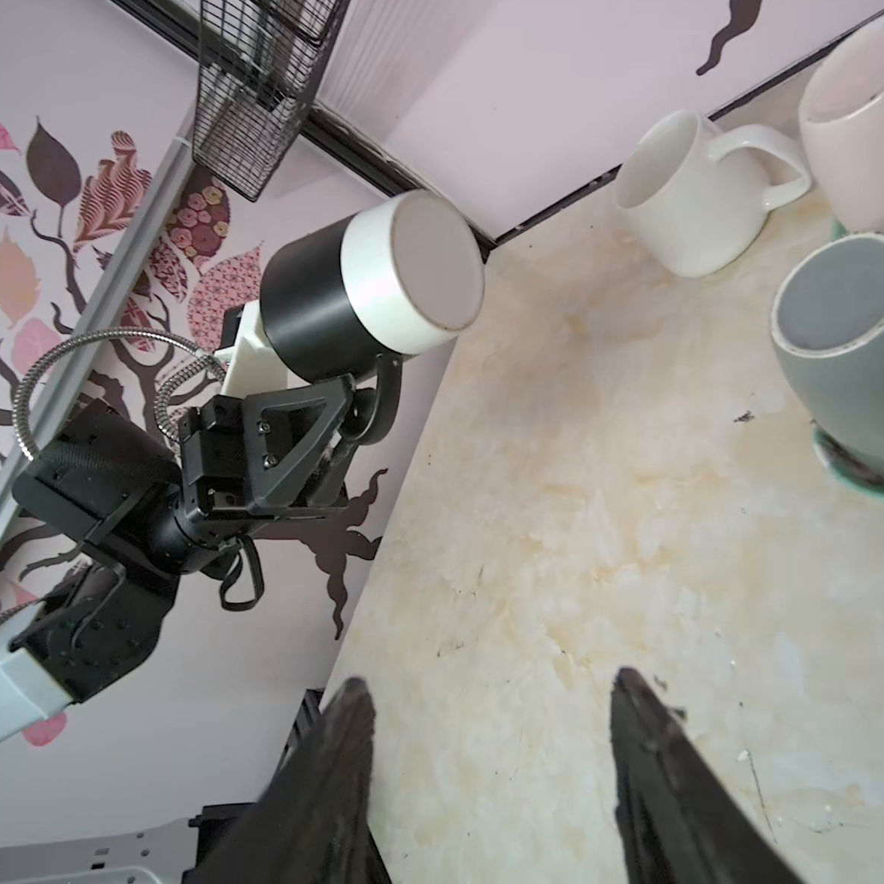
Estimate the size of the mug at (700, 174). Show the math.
Physical span ≈ 11.0 cm
Opposite edges: (655, 126), (757, 234)
Span in the image = √((757 − 655)² + (234 − 126)²) = 149 px
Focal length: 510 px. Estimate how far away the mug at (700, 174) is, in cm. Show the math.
Depth = focal length × physical span ÷ span in the image = 510 × 11.0 ÷ 149 = 37.7 cm
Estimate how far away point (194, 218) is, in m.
0.700
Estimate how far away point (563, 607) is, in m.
0.399
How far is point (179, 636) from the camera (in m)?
0.689
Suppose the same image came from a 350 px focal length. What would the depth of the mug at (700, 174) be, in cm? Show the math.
Depth = focal length × physical span ÷ span in the image = 350 × 11.0 ÷ 149 = 25.8 cm
